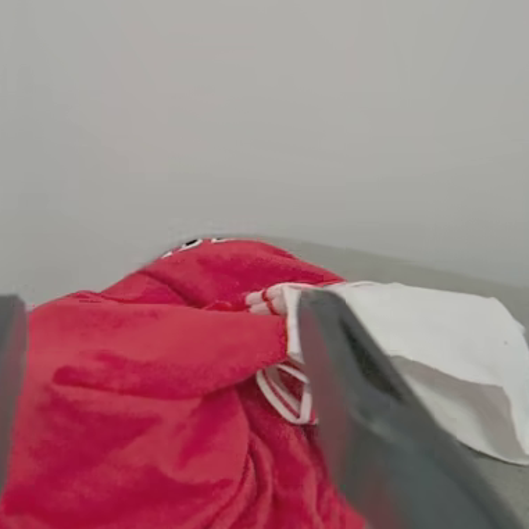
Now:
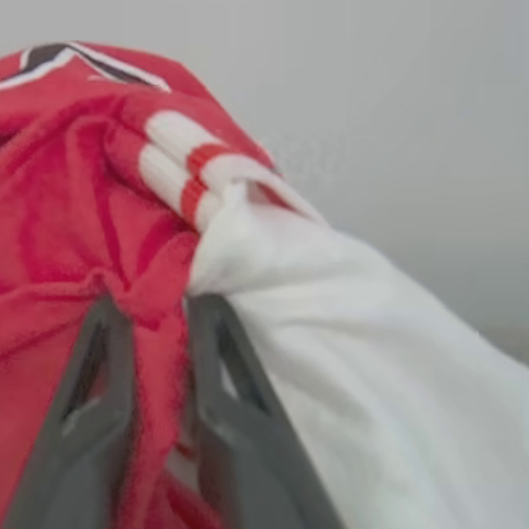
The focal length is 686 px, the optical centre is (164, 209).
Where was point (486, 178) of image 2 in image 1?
[495, 128]
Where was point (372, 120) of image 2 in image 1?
[410, 71]
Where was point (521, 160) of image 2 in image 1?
[523, 114]
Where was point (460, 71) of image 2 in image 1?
[479, 33]
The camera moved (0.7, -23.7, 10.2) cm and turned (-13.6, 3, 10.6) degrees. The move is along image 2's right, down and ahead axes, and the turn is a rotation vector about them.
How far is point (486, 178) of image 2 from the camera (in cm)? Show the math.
In image 1: (495, 128)
Lens distortion: small
Without the rotation = (495, 128) rotated by (13.6, -3, -10.6) degrees = (436, -101)
Parallax in y = -101 - 178 = -279 px
Pixels from centre = -101 - 209 = -310 px
Depth = (focal length * move down - pixels from centre * move ahead) / parallax = (686 * (-23.7) - (-310) * 10.2) / (-279) = (-16258.2 - (-3162)) / (-279) = -13096.2 / (-279) = 46.9 cm
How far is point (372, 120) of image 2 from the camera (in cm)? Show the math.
In image 1: (410, 71)
Lens distortion: small
Without the rotation = (410, 71) rotated by (13.6, -3, -10.6) degrees = (343, -150)
Parallax in y = -150 - 120 = -270 px
Pixels from centre = -150 - 209 = -359 px
Depth = (focal length * move down - pixels from centre * move ahead) / parallax = (686 * (-23.7) - (-359) * 10.2) / (-270) = (-16258.2 - (-3661.8)) / (-270) = -12596.4 / (-270) = 46.7 cm
